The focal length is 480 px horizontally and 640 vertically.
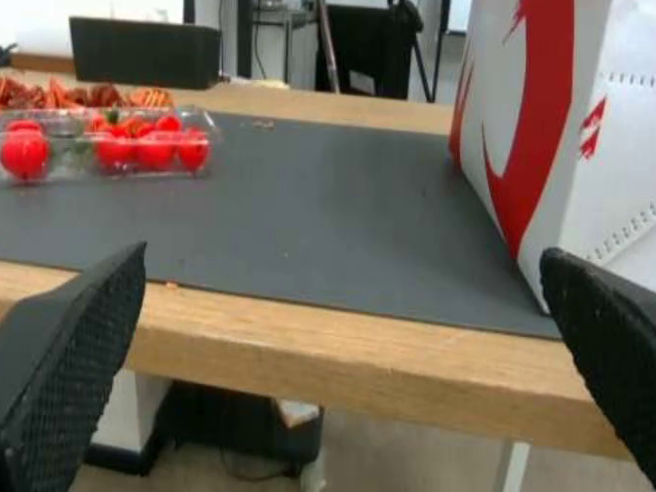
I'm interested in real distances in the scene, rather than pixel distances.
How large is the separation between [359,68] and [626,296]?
269.0 cm

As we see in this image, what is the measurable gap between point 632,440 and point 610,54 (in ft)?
0.568

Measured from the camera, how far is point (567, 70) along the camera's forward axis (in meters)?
0.247

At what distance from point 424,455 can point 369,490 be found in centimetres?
19.4

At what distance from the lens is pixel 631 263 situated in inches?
9.50

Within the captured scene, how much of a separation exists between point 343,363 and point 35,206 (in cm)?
25.4

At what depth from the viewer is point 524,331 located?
9.38 inches

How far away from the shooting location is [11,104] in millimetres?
432

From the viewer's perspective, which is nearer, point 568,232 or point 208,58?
point 568,232

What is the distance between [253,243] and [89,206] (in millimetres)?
131

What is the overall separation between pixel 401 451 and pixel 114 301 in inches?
50.62

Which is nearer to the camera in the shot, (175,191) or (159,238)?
(159,238)

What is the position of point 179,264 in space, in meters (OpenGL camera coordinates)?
(-0.087, -0.008, -0.271)

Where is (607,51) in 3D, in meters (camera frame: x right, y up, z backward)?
(0.127, 0.067, -0.219)

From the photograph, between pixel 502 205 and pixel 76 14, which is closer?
pixel 502 205

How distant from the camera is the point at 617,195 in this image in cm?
23.5

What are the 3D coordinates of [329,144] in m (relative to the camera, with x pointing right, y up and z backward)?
(0.002, 0.086, -0.532)

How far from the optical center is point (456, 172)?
46.6cm

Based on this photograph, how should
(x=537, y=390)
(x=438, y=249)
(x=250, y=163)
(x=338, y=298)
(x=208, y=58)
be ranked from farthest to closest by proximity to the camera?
1. (x=208, y=58)
2. (x=250, y=163)
3. (x=438, y=249)
4. (x=338, y=298)
5. (x=537, y=390)

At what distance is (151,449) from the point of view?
1.178 m

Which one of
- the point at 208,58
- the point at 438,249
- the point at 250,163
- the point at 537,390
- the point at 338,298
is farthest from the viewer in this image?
the point at 208,58

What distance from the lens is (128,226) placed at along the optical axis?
0.309m

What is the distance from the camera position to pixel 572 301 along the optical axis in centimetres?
11.0
